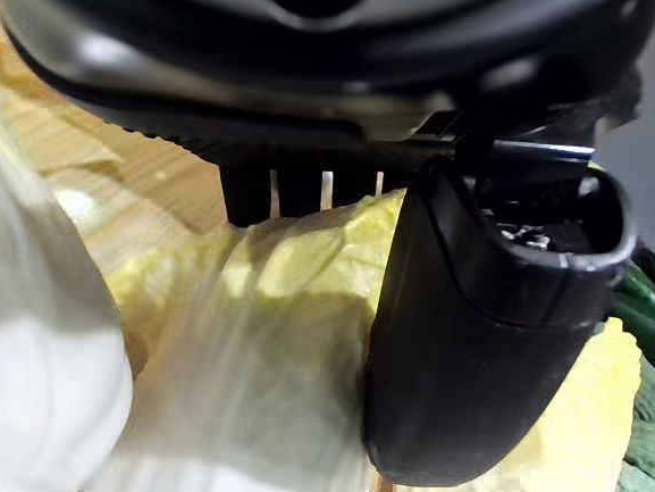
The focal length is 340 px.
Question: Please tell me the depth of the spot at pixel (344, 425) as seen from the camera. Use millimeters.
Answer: 77 mm

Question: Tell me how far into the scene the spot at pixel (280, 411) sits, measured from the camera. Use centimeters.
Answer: 7.6 cm

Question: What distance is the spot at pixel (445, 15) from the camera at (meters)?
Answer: 0.040 m

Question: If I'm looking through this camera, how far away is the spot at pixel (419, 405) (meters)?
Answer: 0.060 m

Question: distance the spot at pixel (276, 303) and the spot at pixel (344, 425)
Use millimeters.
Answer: 34 mm

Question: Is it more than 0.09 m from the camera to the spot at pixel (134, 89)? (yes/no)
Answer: no

